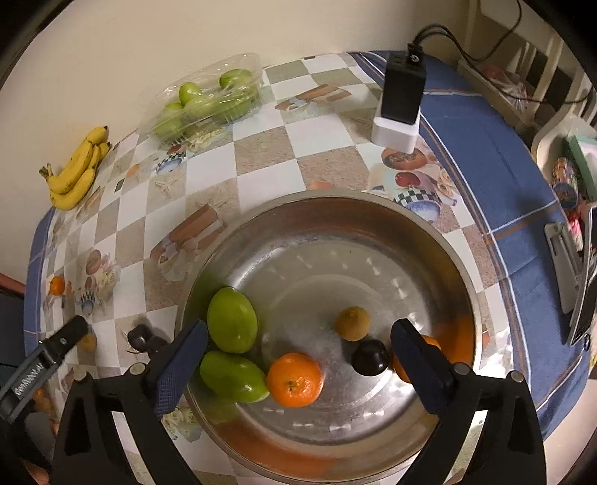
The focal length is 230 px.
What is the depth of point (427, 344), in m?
0.078
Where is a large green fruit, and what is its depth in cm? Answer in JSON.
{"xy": [231, 376], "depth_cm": 14.6}
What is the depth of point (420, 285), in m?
0.166
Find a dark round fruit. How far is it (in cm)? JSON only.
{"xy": [369, 359], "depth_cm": 14.2}
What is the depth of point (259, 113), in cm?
26.5
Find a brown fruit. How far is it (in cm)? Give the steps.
Location: (353, 322)
Edges: (340, 336), (366, 311)
Size in the image = √((366 - 340)² + (336 - 311)²) = 36 px
Real size ≈ 2.5 cm
Distance = focal length · real size / size in the image = 230 · 2.5 / 36 = 16.0 cm
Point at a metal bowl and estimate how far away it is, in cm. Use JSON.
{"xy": [309, 254], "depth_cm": 19.3}
